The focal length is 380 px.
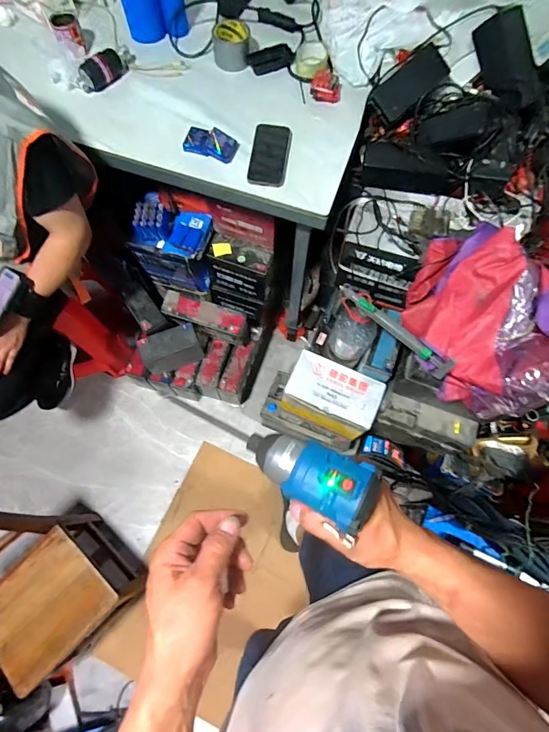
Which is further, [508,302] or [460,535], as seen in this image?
[460,535]

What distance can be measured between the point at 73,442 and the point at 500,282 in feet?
4.721

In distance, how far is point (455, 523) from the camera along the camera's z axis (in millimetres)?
1072

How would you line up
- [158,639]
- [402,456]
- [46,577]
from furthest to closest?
[402,456] → [46,577] → [158,639]

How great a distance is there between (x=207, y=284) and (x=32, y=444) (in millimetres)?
846

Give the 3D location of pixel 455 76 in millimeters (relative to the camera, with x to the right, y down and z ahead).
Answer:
(430, -686, 910)

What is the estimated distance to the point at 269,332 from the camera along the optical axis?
152.6 centimetres

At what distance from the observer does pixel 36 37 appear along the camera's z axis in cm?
95.9

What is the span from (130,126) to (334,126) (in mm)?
476

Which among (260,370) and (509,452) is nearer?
(509,452)

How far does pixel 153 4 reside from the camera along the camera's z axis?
93.2 centimetres

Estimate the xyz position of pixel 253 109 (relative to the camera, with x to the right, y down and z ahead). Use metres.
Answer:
(-0.050, -0.613, 0.917)

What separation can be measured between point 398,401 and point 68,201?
0.923 m

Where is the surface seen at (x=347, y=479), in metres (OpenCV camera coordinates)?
(0.059, 0.093, 0.312)

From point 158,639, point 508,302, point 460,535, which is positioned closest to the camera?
point 158,639

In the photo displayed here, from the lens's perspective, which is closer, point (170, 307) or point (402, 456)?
point (170, 307)

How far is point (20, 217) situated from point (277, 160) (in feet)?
1.763

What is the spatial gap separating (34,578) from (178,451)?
51.9 centimetres

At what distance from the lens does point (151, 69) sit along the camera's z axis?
94.1 cm

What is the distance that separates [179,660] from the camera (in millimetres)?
297

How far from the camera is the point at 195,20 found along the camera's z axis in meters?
1.000

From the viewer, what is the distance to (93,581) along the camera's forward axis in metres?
1.003

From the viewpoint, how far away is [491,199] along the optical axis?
0.883 metres
